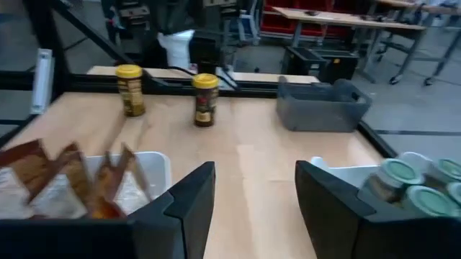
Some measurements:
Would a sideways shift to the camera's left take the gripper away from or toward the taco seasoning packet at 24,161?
toward
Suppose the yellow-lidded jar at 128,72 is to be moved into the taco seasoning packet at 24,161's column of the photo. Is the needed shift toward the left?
yes
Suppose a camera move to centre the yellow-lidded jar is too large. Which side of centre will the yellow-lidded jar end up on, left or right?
right
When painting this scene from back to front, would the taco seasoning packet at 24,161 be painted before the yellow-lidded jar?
no
